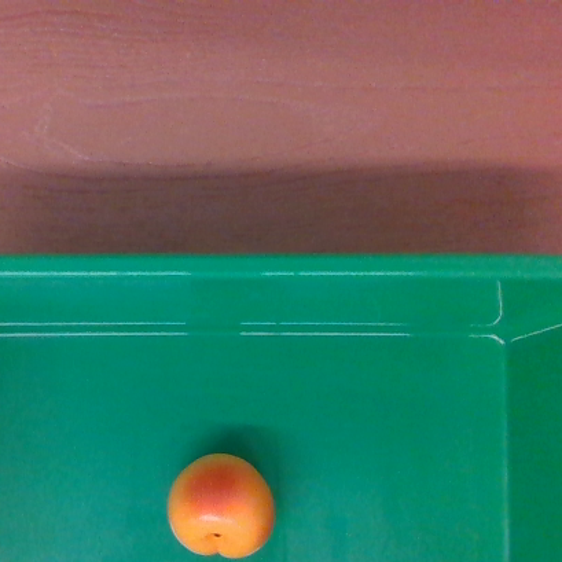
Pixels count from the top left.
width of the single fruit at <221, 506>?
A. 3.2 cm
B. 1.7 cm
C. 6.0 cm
C

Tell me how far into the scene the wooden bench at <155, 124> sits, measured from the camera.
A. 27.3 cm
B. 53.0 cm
B

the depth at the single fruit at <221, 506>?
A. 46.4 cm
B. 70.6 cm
A

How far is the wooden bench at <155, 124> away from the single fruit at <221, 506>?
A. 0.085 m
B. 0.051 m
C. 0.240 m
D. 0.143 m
C

